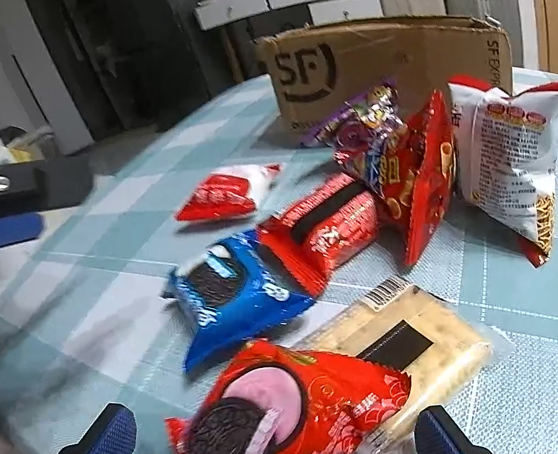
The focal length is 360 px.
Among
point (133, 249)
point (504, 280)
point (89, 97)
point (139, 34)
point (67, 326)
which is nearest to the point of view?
point (504, 280)

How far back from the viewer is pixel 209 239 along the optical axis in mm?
259

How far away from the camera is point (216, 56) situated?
2.23 m

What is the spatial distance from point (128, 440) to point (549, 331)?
18.2 centimetres

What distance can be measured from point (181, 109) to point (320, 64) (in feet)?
7.84

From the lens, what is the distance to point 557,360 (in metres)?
0.12

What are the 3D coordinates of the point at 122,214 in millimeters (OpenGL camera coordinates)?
(-158, 19, -346)

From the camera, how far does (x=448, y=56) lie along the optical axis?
24.3 cm

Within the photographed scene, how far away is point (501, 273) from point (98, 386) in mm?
231

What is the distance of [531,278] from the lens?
0.518 feet

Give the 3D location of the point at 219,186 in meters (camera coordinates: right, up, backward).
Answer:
(-0.043, 0.031, -0.262)

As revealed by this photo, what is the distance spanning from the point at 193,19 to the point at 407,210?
2.37 meters

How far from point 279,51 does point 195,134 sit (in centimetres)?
23.3

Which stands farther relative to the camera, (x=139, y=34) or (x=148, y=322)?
(x=139, y=34)

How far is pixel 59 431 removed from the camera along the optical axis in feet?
0.48

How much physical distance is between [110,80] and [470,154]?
9.724ft

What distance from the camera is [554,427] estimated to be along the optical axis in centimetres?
9.5

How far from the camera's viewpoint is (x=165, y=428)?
0.14 metres

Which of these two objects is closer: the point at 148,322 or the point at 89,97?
the point at 148,322

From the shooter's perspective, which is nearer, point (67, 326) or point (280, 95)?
point (67, 326)

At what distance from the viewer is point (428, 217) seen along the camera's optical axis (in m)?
0.18

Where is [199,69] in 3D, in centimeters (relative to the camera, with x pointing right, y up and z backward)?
(-50.0, 105.2, -216.8)

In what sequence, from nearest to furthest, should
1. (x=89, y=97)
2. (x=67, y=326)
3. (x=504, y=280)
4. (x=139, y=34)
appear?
(x=504, y=280)
(x=67, y=326)
(x=139, y=34)
(x=89, y=97)
